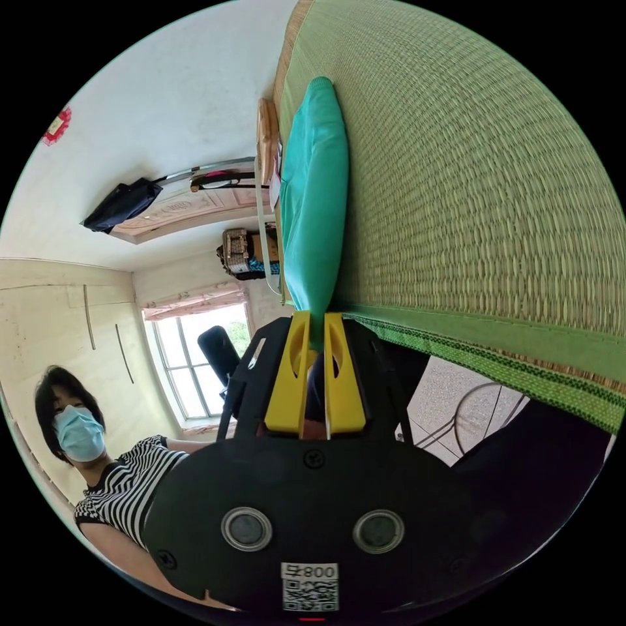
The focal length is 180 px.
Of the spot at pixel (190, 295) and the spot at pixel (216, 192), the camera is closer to the spot at pixel (216, 192).
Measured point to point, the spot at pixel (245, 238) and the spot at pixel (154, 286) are 2.2 metres apart.
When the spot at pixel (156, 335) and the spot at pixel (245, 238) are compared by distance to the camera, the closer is the spot at pixel (245, 238).
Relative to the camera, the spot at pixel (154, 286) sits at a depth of 2.6 metres.
